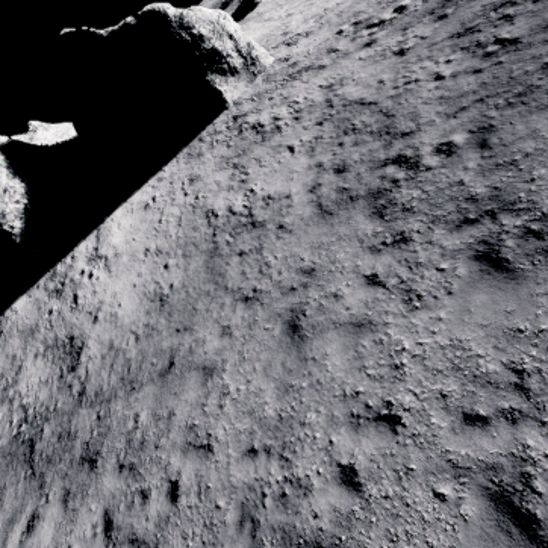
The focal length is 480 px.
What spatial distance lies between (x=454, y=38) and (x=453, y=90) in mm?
2951

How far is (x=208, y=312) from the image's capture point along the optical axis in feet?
43.7

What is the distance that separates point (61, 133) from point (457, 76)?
2465 cm

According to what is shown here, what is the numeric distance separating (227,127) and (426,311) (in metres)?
18.1

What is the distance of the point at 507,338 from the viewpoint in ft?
22.7

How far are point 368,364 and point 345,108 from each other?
10998 mm

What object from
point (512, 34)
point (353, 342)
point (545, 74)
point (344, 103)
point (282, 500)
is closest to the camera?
point (282, 500)

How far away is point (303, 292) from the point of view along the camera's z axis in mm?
11074

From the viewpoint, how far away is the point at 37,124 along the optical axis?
30418 millimetres

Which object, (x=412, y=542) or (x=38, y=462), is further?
(x=38, y=462)

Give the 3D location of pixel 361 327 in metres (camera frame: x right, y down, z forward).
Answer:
(1.62, 1.05, 9.05)

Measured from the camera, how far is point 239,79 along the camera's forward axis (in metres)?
27.1

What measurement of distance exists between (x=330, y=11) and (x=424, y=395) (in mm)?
26436

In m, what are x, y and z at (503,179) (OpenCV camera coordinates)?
(4.23, -1.69, 9.35)

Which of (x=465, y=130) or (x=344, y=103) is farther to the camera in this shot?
(x=344, y=103)

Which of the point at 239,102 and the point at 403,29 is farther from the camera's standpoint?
the point at 239,102

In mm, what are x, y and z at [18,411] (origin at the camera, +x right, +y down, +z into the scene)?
(-9023, 4879, 16430)

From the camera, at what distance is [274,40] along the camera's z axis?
32868 mm

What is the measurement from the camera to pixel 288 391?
30.0ft

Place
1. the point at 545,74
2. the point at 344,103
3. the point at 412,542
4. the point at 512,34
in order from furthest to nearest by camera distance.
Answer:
the point at 344,103, the point at 512,34, the point at 545,74, the point at 412,542

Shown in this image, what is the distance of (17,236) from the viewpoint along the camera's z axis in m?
23.9

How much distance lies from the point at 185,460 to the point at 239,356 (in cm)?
261

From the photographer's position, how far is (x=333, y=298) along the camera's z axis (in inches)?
401
